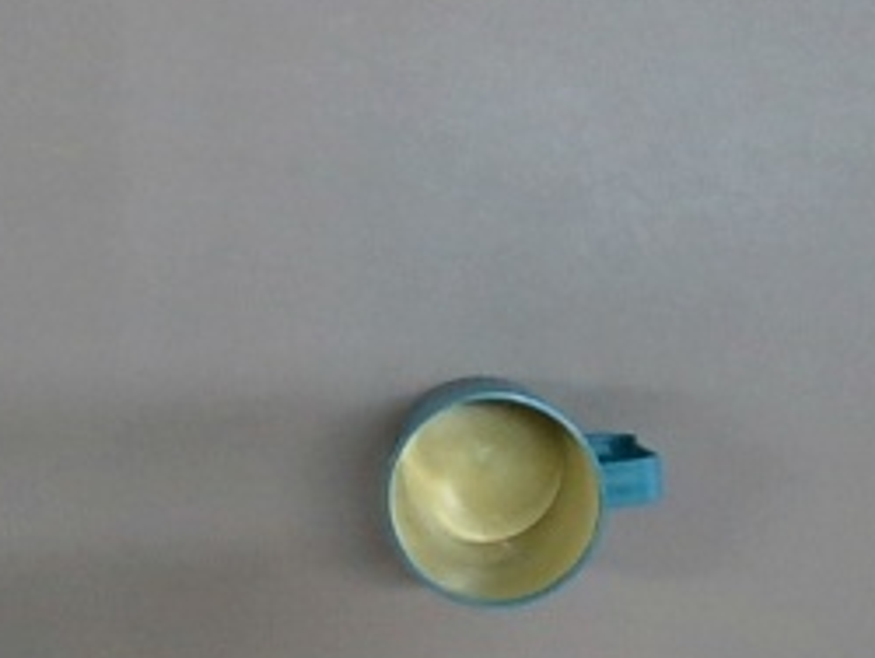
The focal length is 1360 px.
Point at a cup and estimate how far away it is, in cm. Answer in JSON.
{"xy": [502, 488], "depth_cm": 59.7}
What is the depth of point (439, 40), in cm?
59.2
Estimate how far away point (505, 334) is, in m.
0.598
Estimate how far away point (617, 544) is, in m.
0.602
